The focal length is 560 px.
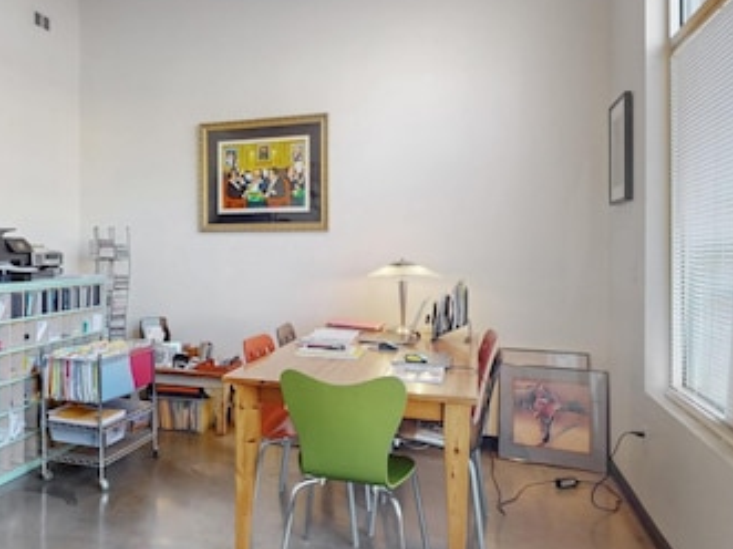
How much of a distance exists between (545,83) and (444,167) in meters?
0.81

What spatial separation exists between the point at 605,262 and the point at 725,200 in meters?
1.47

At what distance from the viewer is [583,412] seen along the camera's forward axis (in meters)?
3.78

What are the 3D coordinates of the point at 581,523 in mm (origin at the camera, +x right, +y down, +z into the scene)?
(1015, 1223, 3008)

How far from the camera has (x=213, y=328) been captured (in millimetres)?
4312

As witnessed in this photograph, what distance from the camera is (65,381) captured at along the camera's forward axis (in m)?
3.11

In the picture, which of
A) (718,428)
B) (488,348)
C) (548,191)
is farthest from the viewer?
(548,191)

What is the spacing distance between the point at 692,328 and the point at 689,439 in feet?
1.73

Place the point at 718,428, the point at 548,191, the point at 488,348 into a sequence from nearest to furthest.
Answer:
the point at 718,428, the point at 488,348, the point at 548,191

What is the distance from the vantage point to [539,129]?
3.85 metres

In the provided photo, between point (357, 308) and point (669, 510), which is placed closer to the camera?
point (669, 510)

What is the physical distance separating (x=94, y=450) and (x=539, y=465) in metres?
2.82

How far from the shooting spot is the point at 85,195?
14.7ft

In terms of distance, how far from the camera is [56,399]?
322 cm

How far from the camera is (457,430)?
2247 mm

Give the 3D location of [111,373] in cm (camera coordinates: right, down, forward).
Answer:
(-151, 58, 311)

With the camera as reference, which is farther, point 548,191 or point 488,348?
point 548,191

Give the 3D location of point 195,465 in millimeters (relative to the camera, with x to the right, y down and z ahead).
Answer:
(-1100, 1207, 3443)

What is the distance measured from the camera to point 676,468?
2.53 m

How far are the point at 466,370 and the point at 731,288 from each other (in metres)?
1.03

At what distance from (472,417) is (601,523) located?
1.15 m

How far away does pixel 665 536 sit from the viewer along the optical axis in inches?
105
